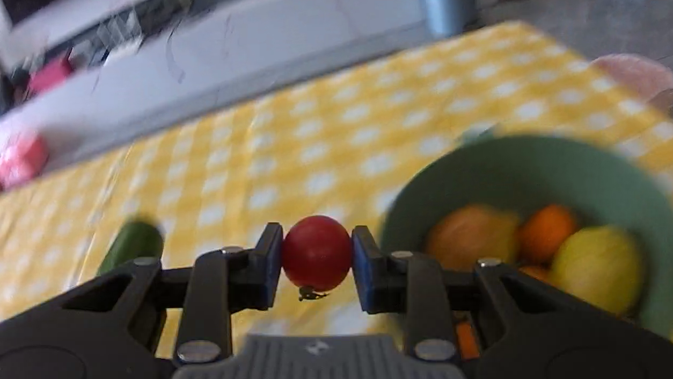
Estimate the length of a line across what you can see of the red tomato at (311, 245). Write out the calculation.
Real span ≈ 2.5 cm
Edge pixels: (297, 223), (336, 286)
Apparent span = √((336 - 297)² + (286 - 223)²) = 74 px
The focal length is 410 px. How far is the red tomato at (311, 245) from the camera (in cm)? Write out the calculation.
Depth = focal length × real span / apparent span = 410 × 2.5 / 74 = 13.9 cm
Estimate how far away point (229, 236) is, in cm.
38.1
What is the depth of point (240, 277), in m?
0.095
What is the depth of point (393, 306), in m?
0.093
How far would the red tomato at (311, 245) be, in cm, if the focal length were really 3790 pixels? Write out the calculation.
Depth = focal length × real span / apparent span = 3790 × 2.5 / 74 = 128.0 cm
